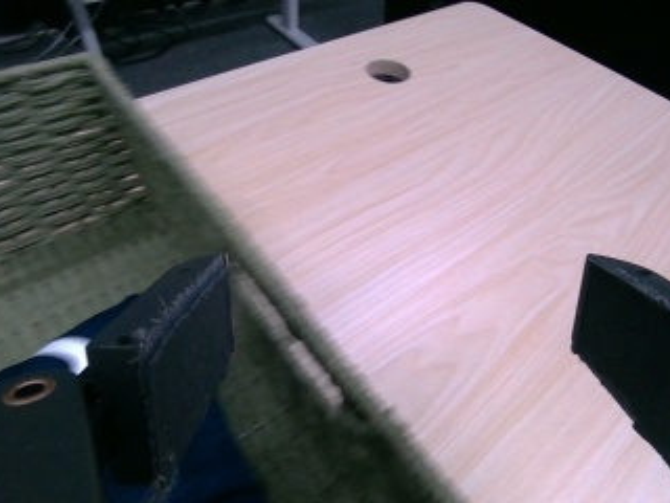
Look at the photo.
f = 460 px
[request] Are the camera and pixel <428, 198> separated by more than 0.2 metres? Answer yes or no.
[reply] Yes.
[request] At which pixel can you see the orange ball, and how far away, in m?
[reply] The camera can't see the orange ball from here.
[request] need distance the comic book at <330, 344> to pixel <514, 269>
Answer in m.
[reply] The camera can't see the comic book from here.
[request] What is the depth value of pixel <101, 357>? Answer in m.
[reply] I'd say 0.064 metres.
